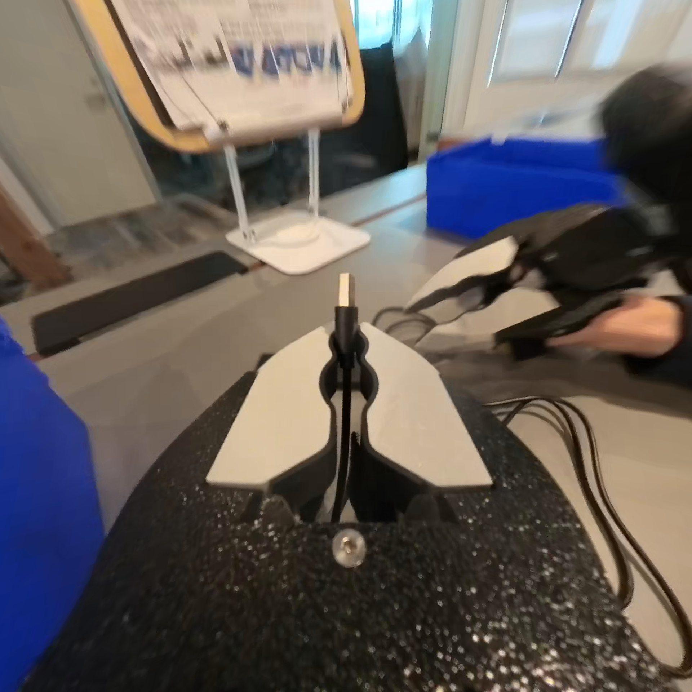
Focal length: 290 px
Quick one: depth of point (294, 390)? In centimeters, please. No need to be exact. Say it as you would aloud. nine centimetres
I'd like the distance from the camera to point (89, 553). In centimeters, please. No need to be exact. Say it as you would aloud. fifteen centimetres
Point (195, 248) is how far from the camera? In centimeters, please. No need to be exact. Say it as you would aloud. fifty centimetres
Distance of point (294, 390) relative to point (342, 181)? In centimeters, please. No need to be exact. Say it as you would aloud. one hundred eleven centimetres
